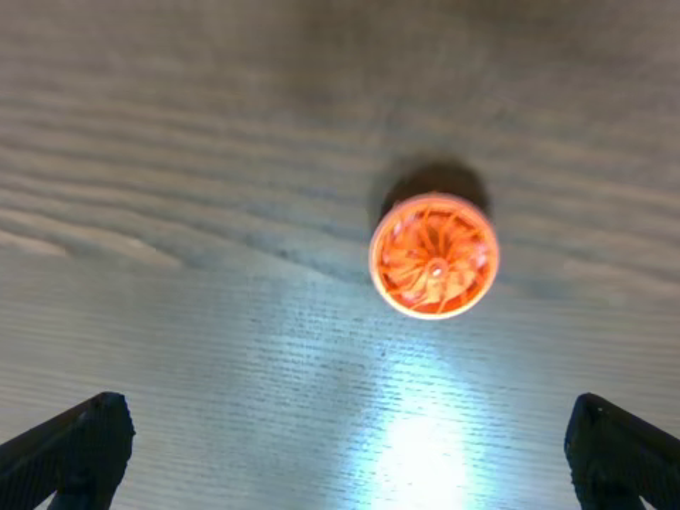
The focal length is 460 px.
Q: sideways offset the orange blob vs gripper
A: right by 37 mm
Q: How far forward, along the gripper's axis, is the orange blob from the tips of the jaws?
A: 97 mm
